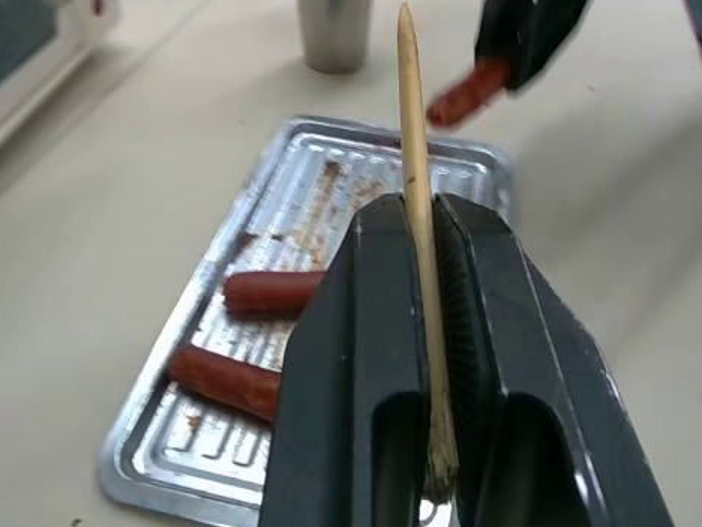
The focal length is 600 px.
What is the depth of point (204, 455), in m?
0.22
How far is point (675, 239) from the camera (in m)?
0.32
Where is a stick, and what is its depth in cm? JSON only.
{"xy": [443, 460], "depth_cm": 6.8}
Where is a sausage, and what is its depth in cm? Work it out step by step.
Position in the image: (230, 382)
Endpoints: (217, 401), (233, 359)
Span in pixels = sqrt((233 - 217)^2 + (401 - 359)^2) = 45 px
Actual span ≈ 1.7 cm
Depth = focal length * actual span / span in pixels = 600 * 1.7 / 45 = 22.7 cm
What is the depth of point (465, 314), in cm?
6.9
